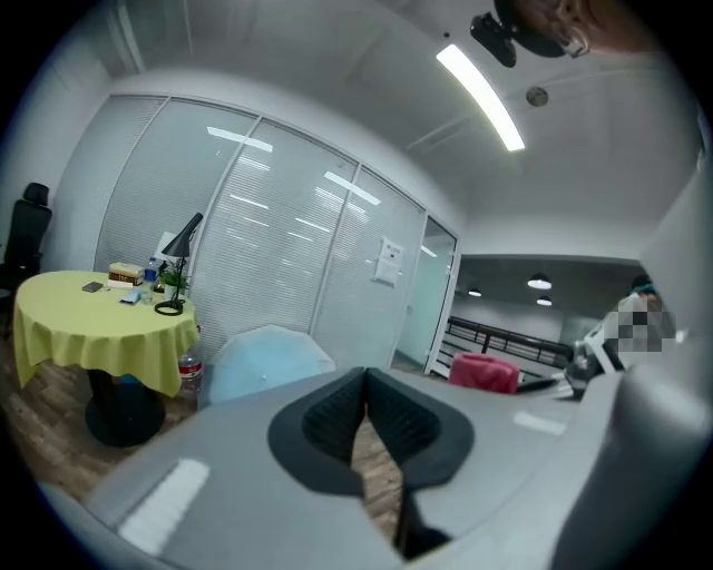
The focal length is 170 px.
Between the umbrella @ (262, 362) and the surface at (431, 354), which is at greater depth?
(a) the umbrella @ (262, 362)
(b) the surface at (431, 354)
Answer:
b
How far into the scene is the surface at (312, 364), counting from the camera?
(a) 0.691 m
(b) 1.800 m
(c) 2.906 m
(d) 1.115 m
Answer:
d
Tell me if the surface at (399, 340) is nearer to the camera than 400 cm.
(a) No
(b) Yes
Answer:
b
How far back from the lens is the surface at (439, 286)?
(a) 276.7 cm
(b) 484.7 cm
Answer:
a
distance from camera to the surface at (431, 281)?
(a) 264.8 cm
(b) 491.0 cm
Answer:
a
